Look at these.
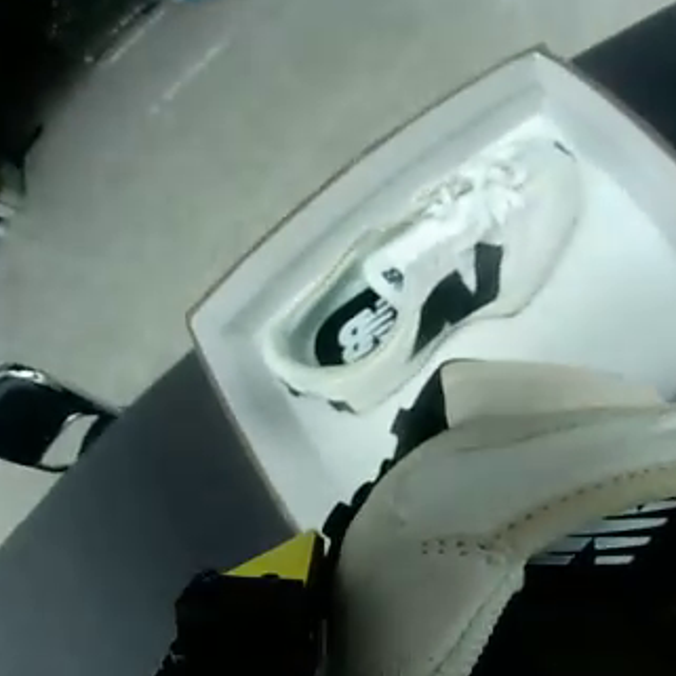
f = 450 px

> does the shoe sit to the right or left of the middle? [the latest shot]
right
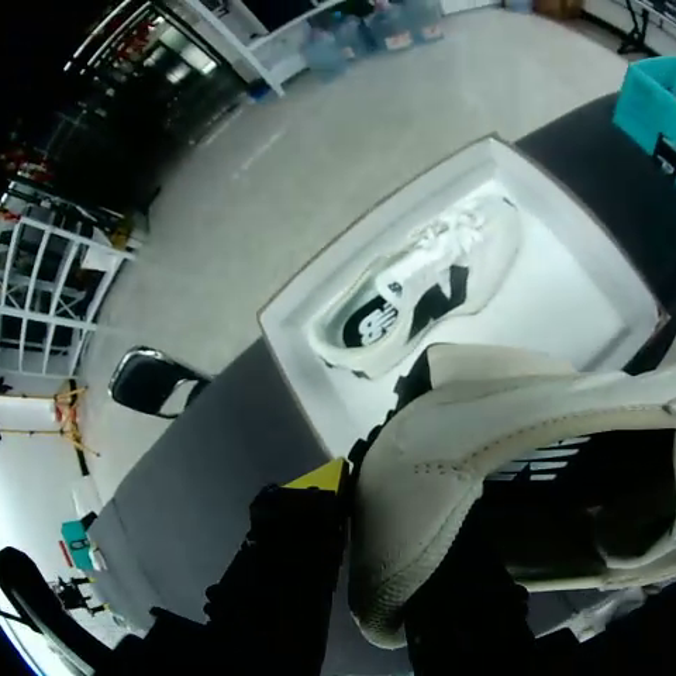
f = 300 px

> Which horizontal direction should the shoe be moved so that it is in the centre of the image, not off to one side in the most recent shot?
left
